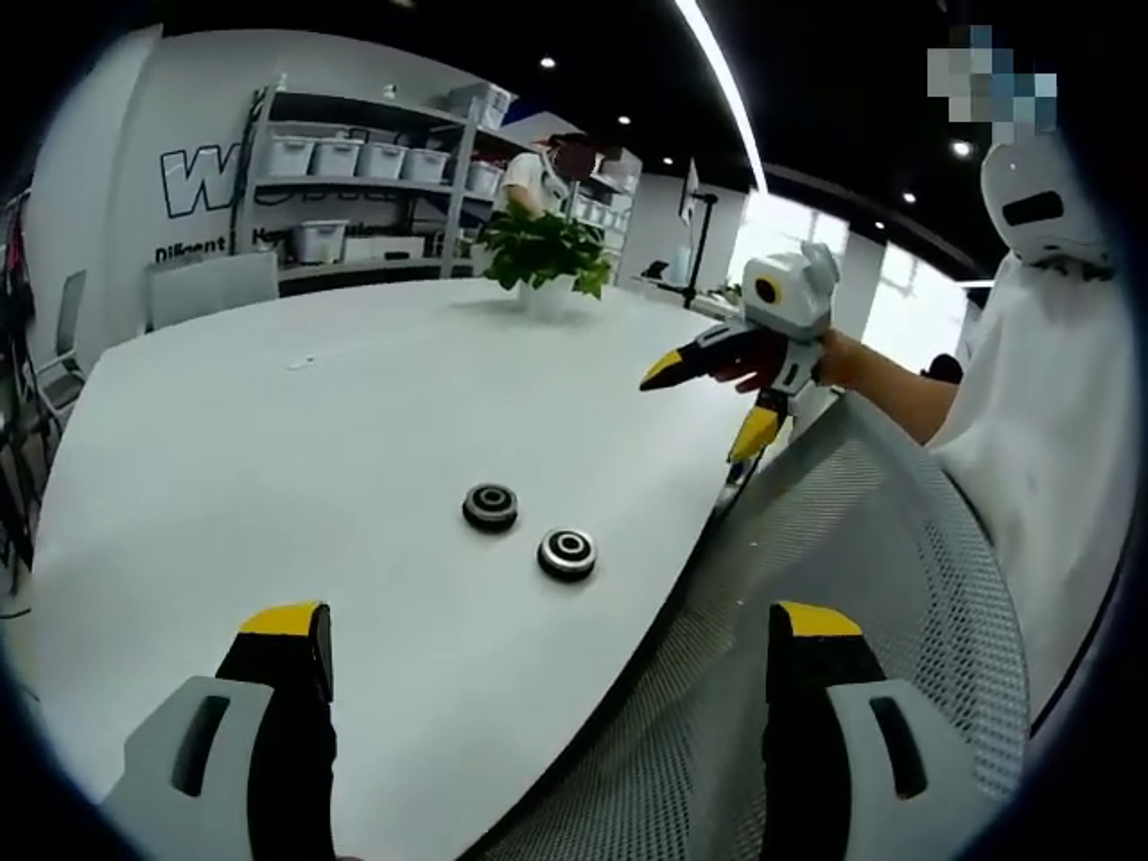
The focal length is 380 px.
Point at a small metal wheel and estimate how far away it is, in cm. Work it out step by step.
Location: (567, 555)
Edge pixels: (539, 556), (596, 556)
Span in the image = 596 − 539 = 57 px
Actual span ≈ 4.2 cm
Distance from the camera = focal length × actual span / span in the image = 380 × 4.2 / 57 = 28.0 cm
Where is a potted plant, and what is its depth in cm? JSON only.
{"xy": [547, 255], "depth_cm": 87.1}
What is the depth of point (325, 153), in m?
1.302
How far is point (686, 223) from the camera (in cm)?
193.7
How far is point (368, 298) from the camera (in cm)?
92.8
